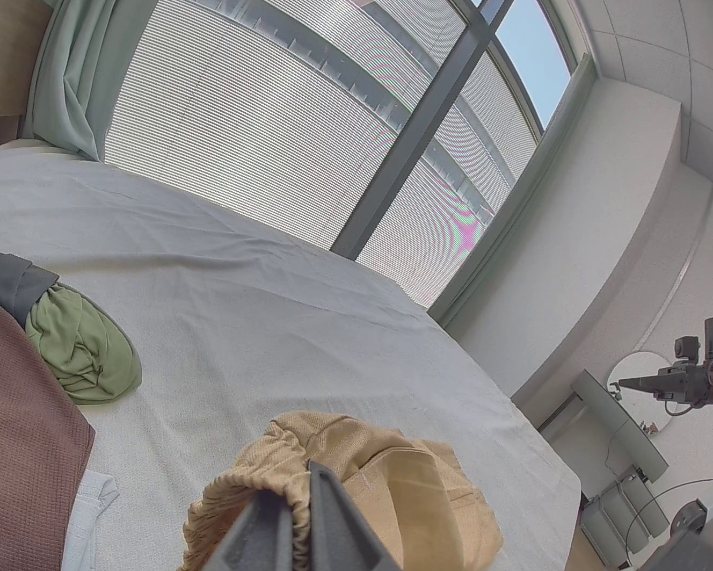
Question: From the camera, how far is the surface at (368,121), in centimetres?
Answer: 133.2 centimetres

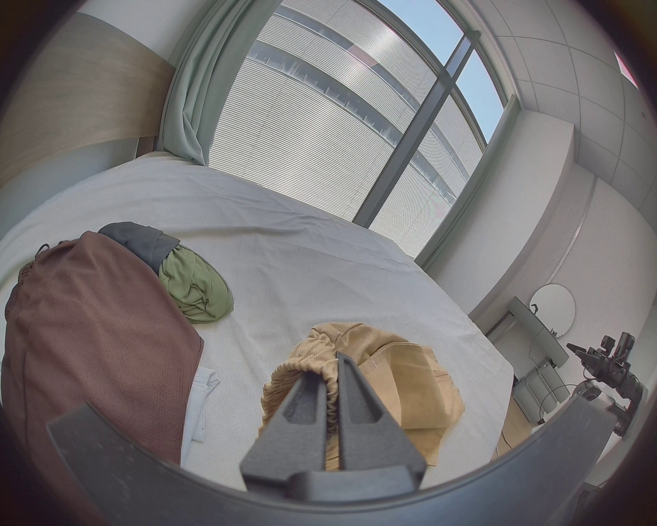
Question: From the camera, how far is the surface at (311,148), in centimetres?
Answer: 106.5 centimetres

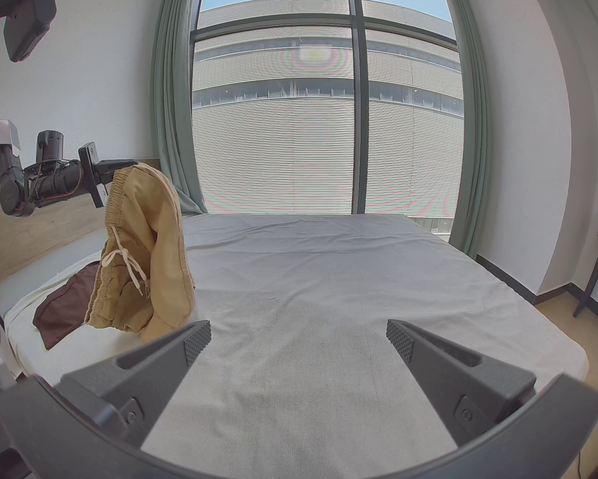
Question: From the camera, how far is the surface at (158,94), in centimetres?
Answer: 102.8 centimetres

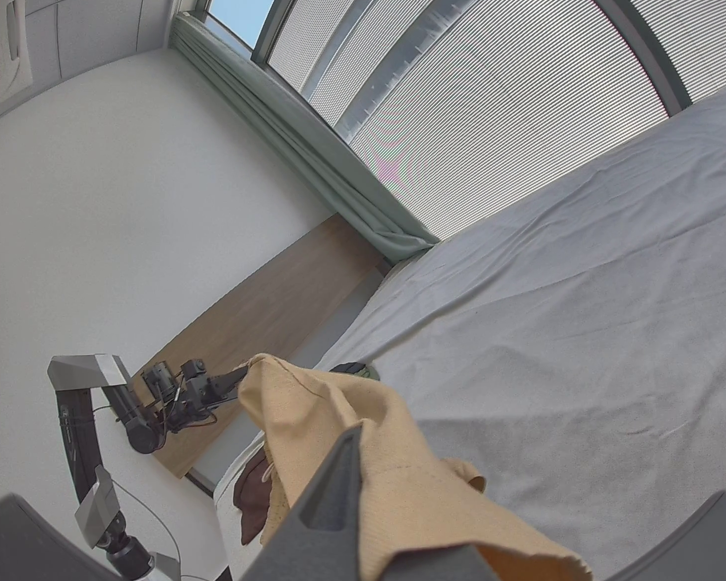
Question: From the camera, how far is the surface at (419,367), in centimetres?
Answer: 53.6 centimetres

